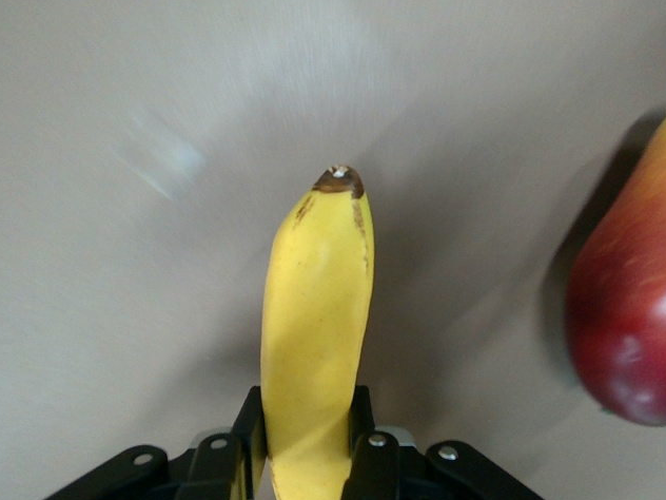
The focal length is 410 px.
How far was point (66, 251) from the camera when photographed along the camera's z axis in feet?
0.562

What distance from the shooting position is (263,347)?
0.137 meters

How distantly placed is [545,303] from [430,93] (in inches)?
4.19

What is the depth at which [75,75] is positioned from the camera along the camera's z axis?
155 millimetres

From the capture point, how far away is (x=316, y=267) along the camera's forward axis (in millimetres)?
124

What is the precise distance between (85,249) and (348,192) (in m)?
0.119

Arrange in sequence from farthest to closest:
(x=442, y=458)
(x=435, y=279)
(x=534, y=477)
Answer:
(x=534, y=477), (x=435, y=279), (x=442, y=458)

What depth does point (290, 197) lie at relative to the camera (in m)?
0.169

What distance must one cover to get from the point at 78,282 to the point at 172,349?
0.161ft

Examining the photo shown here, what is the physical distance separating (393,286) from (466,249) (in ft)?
0.116

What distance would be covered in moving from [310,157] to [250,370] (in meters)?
0.100

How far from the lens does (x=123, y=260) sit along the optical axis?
173 mm

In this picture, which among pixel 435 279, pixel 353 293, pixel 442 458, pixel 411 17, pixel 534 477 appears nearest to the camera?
pixel 442 458

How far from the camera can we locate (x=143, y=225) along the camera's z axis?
170 mm

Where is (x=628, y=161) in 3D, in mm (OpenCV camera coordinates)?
(123, -37, 169)

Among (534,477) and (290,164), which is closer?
(290,164)

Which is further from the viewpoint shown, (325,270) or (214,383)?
(214,383)

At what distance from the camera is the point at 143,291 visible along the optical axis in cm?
17.7

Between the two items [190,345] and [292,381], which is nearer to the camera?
[292,381]

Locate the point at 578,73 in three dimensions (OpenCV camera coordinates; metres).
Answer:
(0.097, -0.070, 0.161)

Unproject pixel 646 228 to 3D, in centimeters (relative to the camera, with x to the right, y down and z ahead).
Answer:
(10.6, -0.7, 13.7)

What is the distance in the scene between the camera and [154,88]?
157mm

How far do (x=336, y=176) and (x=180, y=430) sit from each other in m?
0.148
